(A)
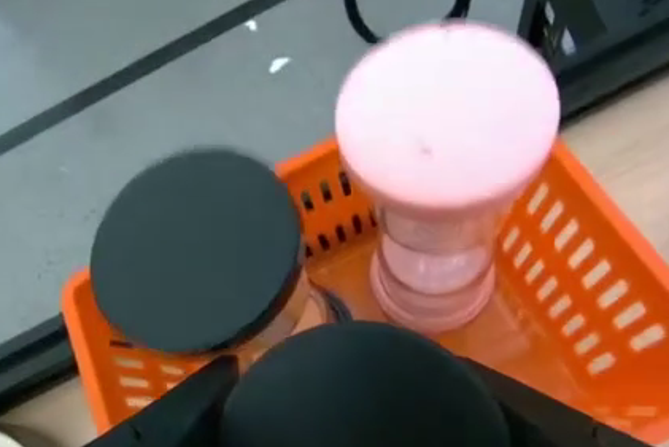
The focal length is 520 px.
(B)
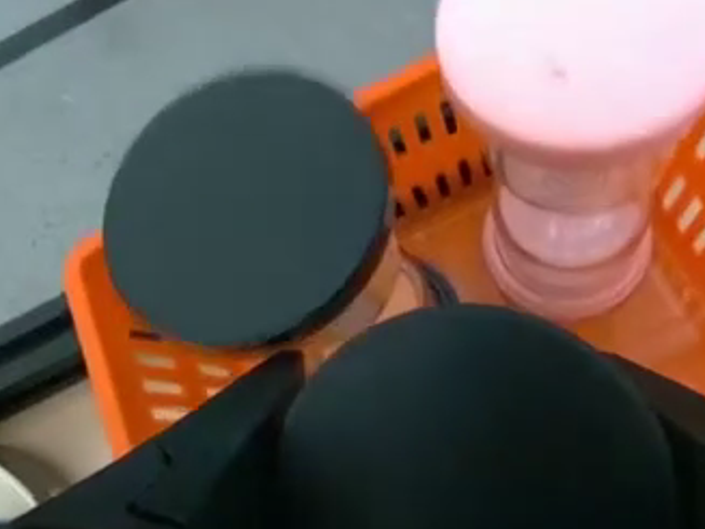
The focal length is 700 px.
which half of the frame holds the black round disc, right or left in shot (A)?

left

